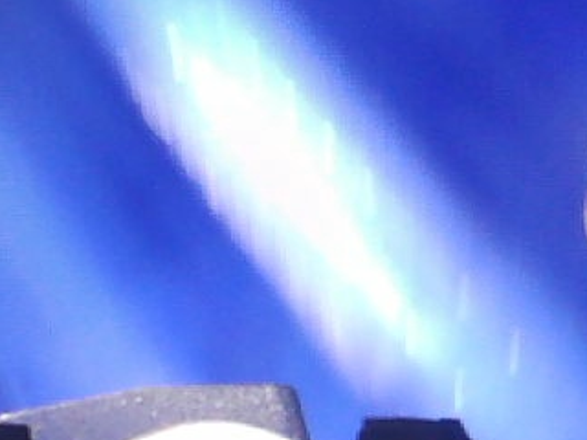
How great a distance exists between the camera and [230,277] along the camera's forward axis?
0.299m

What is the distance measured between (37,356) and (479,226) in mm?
156

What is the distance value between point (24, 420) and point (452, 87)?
24.8 centimetres

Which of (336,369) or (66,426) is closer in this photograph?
(66,426)

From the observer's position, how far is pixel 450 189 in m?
0.323

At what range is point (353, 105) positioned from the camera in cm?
32.7

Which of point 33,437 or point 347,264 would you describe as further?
point 347,264

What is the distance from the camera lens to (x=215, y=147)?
1.018ft

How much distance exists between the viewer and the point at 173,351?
10.87 inches

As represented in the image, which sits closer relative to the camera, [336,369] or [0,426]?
[0,426]

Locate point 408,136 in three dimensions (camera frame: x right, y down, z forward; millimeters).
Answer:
(39, -29, 324)

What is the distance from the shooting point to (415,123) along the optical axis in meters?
0.325

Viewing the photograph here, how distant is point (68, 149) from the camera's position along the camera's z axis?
1.003 feet

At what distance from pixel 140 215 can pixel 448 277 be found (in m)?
0.110

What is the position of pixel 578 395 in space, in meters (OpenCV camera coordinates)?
(0.094, 0.058, 0.317)

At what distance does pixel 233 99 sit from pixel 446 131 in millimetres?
75

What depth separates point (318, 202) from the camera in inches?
12.79

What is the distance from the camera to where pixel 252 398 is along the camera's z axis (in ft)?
0.391

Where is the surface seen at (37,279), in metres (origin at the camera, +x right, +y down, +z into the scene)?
(-0.083, 0.020, 0.289)

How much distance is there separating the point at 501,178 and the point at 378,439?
230 mm

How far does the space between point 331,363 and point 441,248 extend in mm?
61
